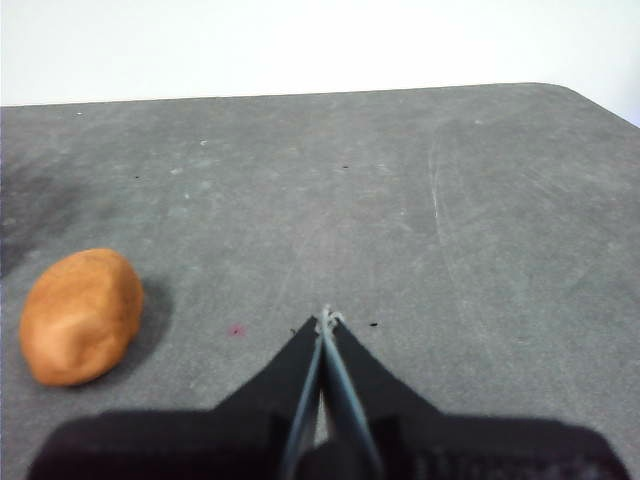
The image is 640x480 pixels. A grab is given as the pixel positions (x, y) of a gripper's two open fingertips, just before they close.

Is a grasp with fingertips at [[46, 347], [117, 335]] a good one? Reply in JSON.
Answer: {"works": false, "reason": "too_narrow"}

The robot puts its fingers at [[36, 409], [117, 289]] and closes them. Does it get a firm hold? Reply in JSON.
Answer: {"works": false, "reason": "finger_hits_object"}

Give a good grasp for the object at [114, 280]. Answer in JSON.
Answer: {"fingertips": [[9, 339], [164, 301]]}

